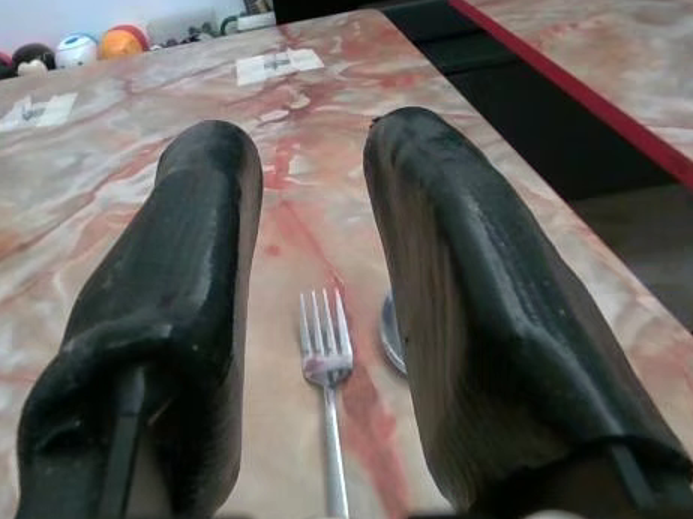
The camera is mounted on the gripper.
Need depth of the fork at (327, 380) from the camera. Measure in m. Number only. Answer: 0.263
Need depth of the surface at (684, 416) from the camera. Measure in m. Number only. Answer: 0.237
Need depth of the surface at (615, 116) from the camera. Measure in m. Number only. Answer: 0.441
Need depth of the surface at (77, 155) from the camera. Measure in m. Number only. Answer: 0.520
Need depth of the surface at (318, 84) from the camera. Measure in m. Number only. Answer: 0.597
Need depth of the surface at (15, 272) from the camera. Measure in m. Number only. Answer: 0.364
